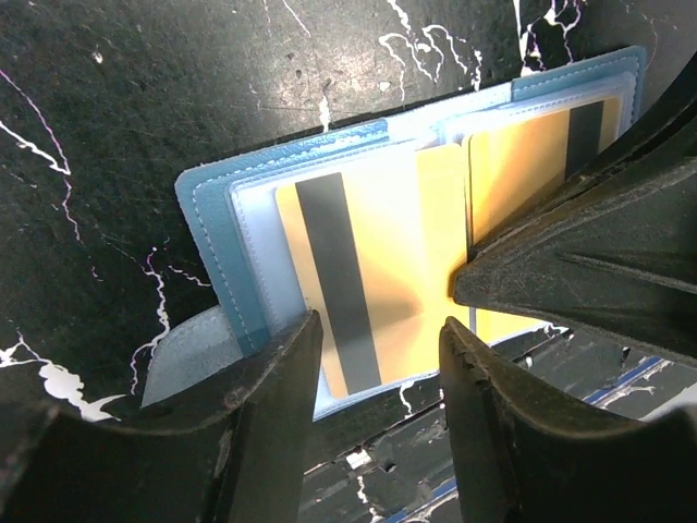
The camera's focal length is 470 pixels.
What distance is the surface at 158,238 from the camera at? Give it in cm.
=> Looks like 13 cm.
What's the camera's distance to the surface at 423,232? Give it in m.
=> The camera is 0.15 m from the surface at 423,232.
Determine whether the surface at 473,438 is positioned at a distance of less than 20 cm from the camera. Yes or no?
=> yes
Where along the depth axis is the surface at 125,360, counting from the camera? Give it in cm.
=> The camera is 14 cm from the surface at 125,360.
